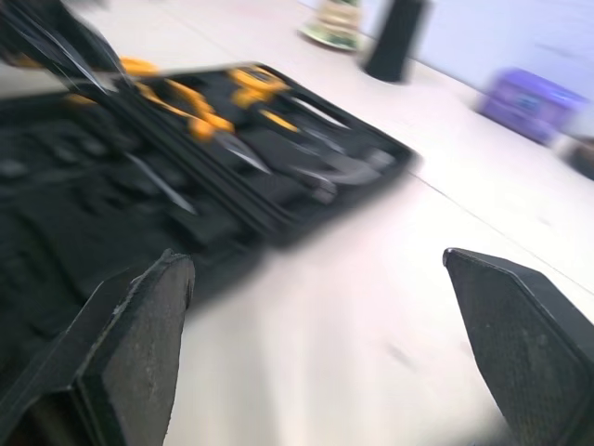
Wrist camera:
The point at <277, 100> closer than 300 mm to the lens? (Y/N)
N

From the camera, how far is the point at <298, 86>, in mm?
Maybe 409 mm.

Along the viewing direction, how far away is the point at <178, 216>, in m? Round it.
0.23 m or so.

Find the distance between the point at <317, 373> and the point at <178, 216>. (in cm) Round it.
About 13 cm apart.

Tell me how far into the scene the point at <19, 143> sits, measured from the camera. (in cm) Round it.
Looks like 25 cm.

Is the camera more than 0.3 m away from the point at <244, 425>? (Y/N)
N

